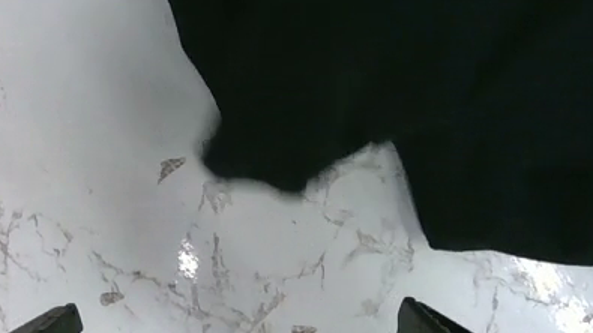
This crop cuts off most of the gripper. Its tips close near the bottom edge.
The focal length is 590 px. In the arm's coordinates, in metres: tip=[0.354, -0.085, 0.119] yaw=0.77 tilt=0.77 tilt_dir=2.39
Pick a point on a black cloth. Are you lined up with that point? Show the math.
Black cloth: at (512, 32)
Spot straight below the gripper: (251, 261)
Error right in the picture ≈ 0.104 m
Error up in the picture ≈ 0.093 m
Picture right, in the arm's axes = (cos(yaw), sin(yaw)) = (cos(0.77), sin(0.77)) = (0.718, 0.696)
Picture up, in the arm's axes = (-sin(yaw), cos(yaw)) = (-0.696, 0.718)
Move = error right · picture right + error up · picture up = 0.104 · (0.718, 0.696) + 0.093 · (-0.696, 0.718) = (0.010, 0.139) m
Target = tip + move = (0.354, -0.085) + (0.010, 0.139) = (0.364, 0.054) m
Length of the move = √(0.010² + 0.139²) = 0.139 m
Lined up (within 0.02 m)? 0.139 ≥ 0.02, so no
